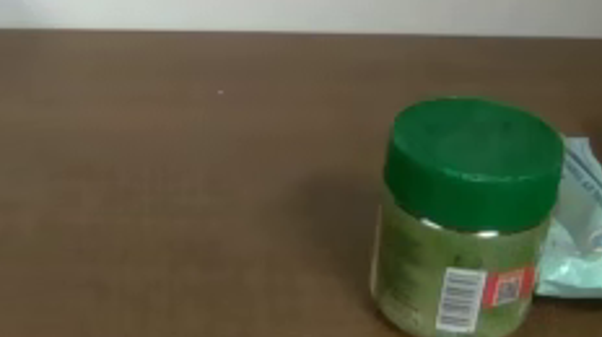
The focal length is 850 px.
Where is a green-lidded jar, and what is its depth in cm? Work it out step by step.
Position in the image: (473, 162)
Edges: (383, 208), (544, 235)
Apparent span = sqrt((544 - 383)^2 + (235 - 208)^2) = 163 px
Actual span ≈ 6.1 cm
Depth = focal length * actual span / apparent span = 850 * 6.1 / 163 = 31.8 cm
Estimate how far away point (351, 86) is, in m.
0.56
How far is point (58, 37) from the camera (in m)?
0.62
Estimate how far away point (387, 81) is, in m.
0.57
